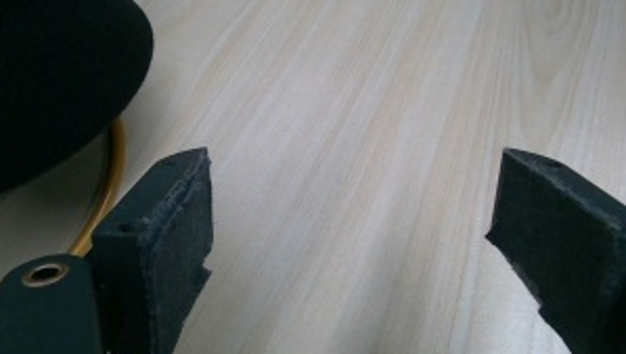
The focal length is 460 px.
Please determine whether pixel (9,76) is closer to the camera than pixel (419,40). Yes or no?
Yes.
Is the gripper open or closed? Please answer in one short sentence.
The gripper is open.
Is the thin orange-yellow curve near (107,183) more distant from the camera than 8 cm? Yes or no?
Yes.
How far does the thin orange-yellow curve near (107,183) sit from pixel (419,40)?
16 cm.
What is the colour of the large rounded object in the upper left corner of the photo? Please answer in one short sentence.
The large rounded object is black.
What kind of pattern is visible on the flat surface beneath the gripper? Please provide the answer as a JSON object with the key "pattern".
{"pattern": "wood grain"}
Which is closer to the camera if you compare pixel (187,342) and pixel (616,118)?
Pixel (187,342).
